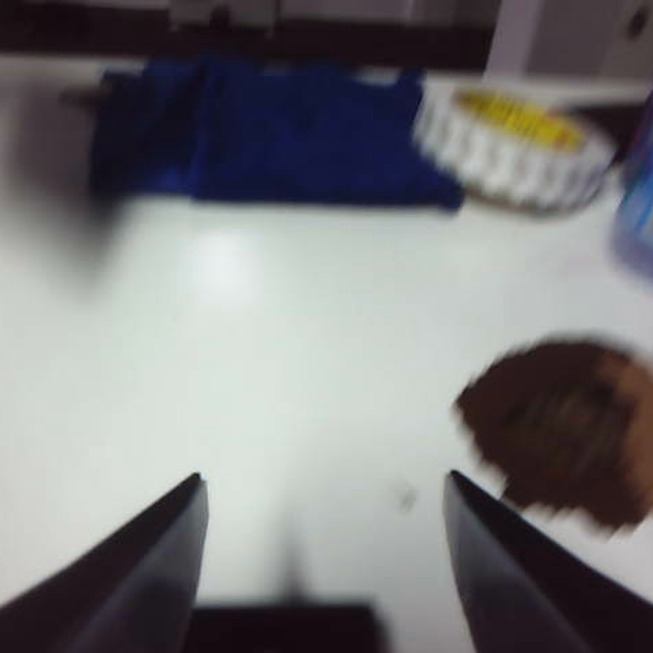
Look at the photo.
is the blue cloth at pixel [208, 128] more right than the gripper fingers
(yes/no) No
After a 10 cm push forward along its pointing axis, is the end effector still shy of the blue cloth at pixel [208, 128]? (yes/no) Yes
